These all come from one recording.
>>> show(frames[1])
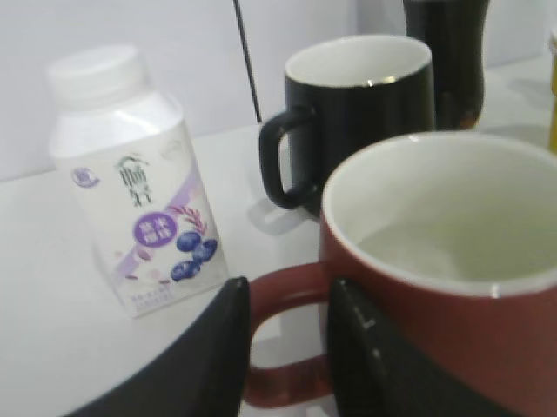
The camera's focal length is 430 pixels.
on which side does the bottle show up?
Left.
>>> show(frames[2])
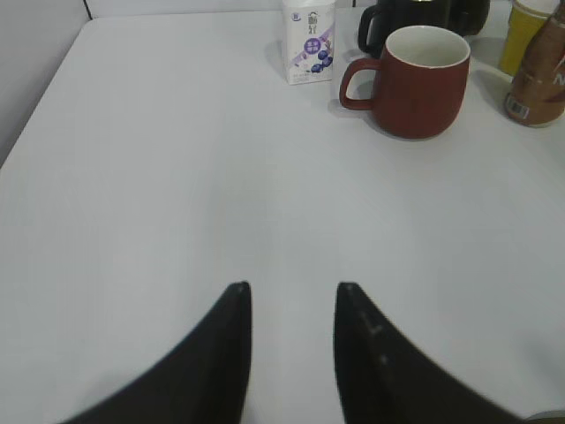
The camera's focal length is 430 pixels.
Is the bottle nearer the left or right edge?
Right.
